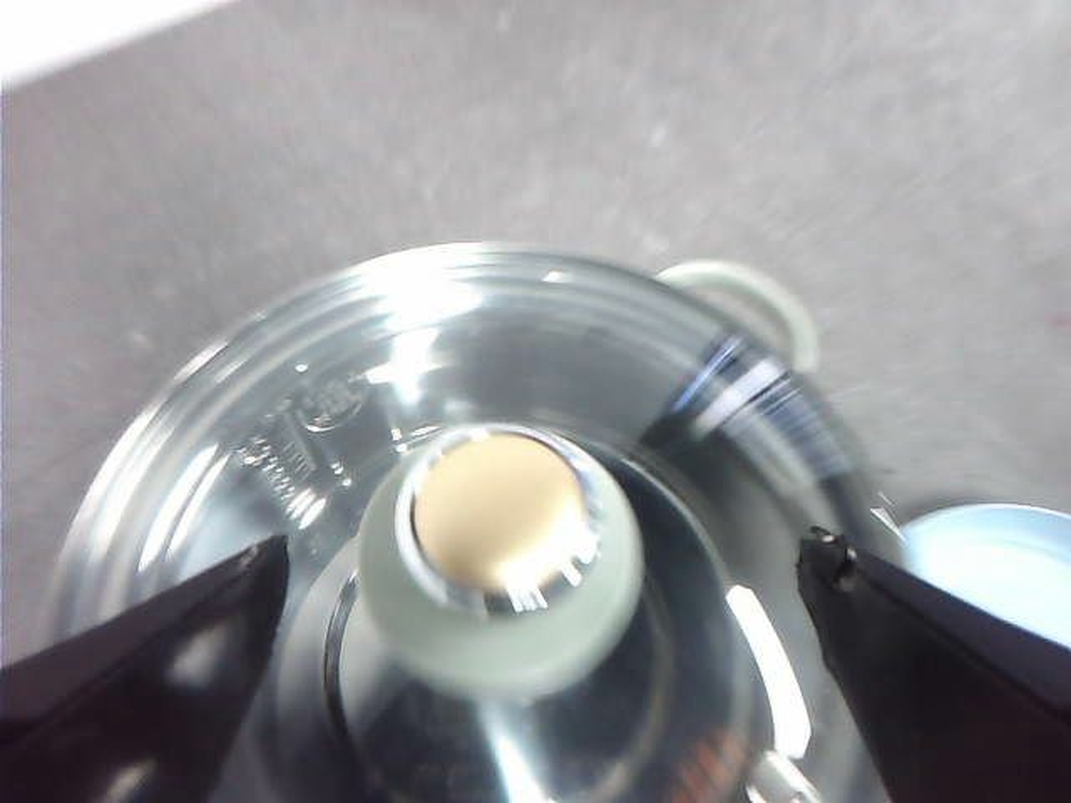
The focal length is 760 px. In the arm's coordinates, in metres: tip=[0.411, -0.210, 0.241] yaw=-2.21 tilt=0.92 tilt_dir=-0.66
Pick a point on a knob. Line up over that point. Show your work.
Knob: pixel (499, 549)
Going straight down, the gripper lands at: (542, 635)
Error right in the picture ≈ -0.010 m
Error up in the picture ≈ 0.014 m
Picture right, in the arm's axes = (cos(yaw), sin(yaw)) = (cos(-2.21), sin(-2.21)) = (-0.597, -0.803)
Picture up, in the arm's axes = (-sin(yaw), cos(yaw)) = (0.803, -0.597)
Move = error right * picture right + error up * picture up = -0.010 * (-0.597, -0.803) + 0.014 * (0.803, -0.597) = (0.017, 0.000) m
Goal = tip + move = (0.411, -0.210) + (0.017, 0.000) = (0.428, -0.210) m
Length of the move = sqrt(0.017^2 + 0.000^2) = 0.017 m
Lined up before the move (within 0.02 m)? 0.017 < 0.02, so yes
